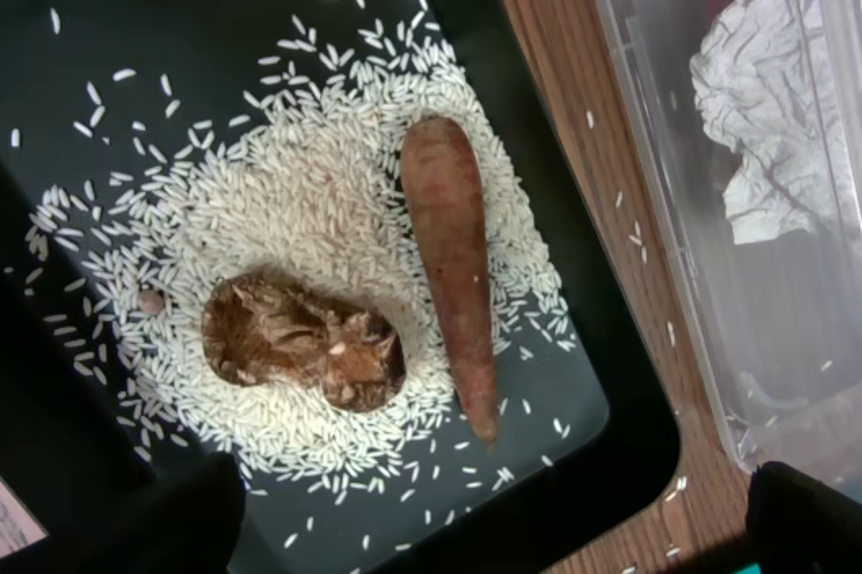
Query: How far to the side of the end effector does the carrot at pixel x=439, y=168 lie? No need to be exact. Answer in a sentence.
Result: For the fingers to line up with the carrot at pixel x=439, y=168, the hand should shift 18 mm left.
Query: vertical distance from gripper axis to the carrot at pixel x=439, y=168 (gripper frame)? No need to be exact. Answer in a sentence.
Result: In the end effector frame, the vertical misalignment between the approach axis and the carrot at pixel x=439, y=168 is 33 mm up.
Query: Looking at this photo, what's the depth of the carrot at pixel x=439, y=168? No need to be exact. Answer in a sentence.
Result: The carrot at pixel x=439, y=168 is at a depth of 173 mm.
